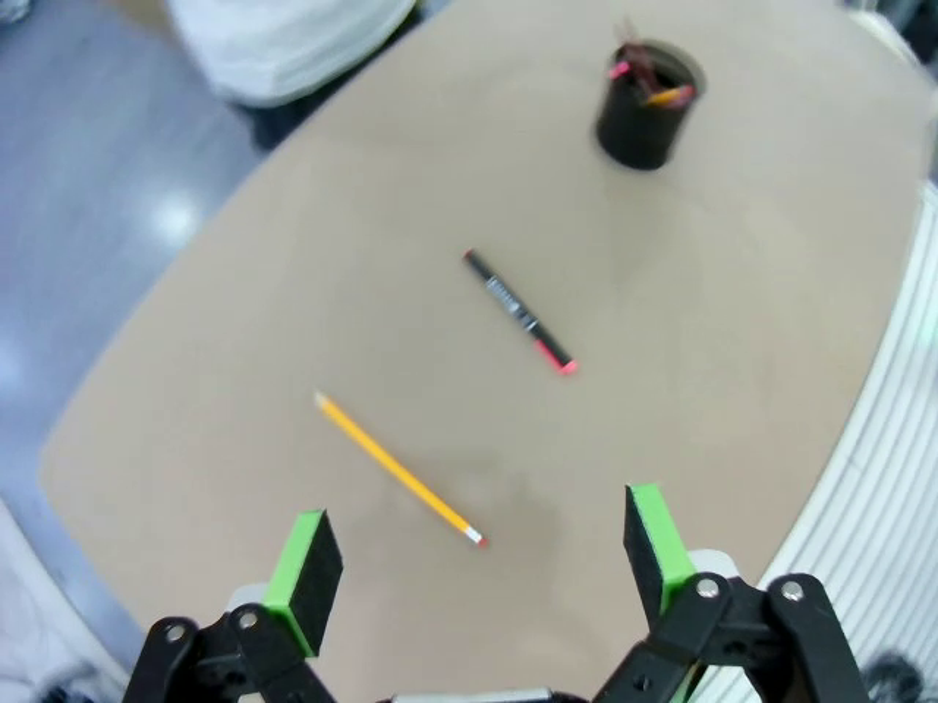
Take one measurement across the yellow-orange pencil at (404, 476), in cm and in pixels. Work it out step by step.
Physical size ≈ 18.1 cm
Opposite edges: (316, 397), (483, 546)
Size in pixels = √((483 − 316)² + (546 − 397)²) = 224 px
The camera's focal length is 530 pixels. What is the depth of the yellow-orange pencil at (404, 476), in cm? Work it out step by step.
Depth = focal length × physical size ÷ size in pixels = 530 × 18.1 ÷ 224 = 42.8 cm
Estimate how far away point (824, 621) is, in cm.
7.6
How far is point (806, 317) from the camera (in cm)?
43.5
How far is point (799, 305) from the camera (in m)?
0.438
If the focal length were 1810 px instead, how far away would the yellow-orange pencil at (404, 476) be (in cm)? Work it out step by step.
Depth = focal length × physical size ÷ size in pixels = 1810 × 18.1 ÷ 224 = 146.3 cm
